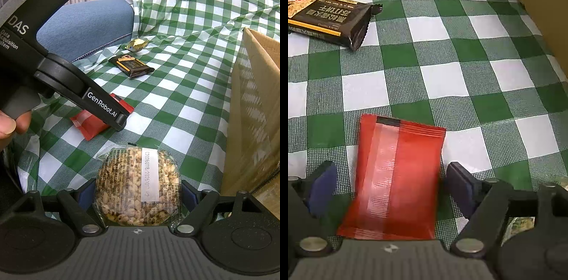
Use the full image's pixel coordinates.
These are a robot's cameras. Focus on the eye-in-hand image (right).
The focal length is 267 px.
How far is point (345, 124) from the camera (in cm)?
18.1
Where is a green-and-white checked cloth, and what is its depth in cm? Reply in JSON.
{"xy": [436, 35], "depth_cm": 22.5}
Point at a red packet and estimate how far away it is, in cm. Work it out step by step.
Pixel: (397, 178)
Opposite edges: (356, 175), (438, 189)
Apparent span = √((438 - 356)² + (189 - 175)²) = 83 px
Actual span ≈ 4.7 cm
Depth = focal length × actual span / apparent span = 267 × 4.7 / 83 = 15.1 cm
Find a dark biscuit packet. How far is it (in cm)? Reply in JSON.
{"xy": [318, 18], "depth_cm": 21.3}
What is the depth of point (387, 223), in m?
0.134
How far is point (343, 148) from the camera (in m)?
0.171
